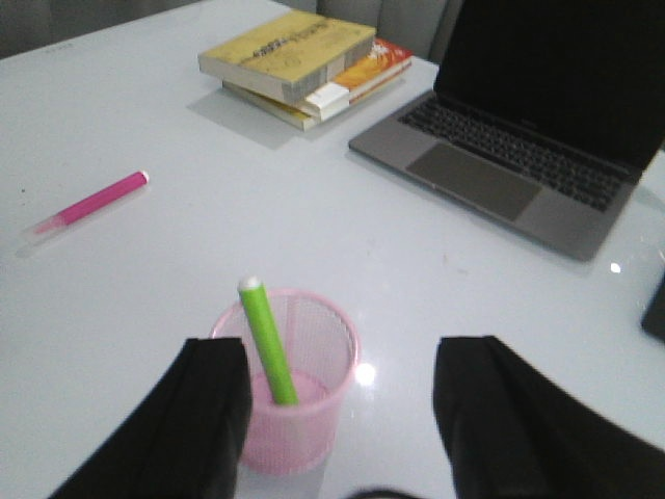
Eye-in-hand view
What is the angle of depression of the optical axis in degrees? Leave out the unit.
45
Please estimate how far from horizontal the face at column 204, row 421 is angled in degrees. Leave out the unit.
26
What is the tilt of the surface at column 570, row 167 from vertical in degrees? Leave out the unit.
89
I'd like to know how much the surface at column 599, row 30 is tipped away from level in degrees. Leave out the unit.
82
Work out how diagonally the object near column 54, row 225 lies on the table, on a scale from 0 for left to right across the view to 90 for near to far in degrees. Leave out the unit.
49
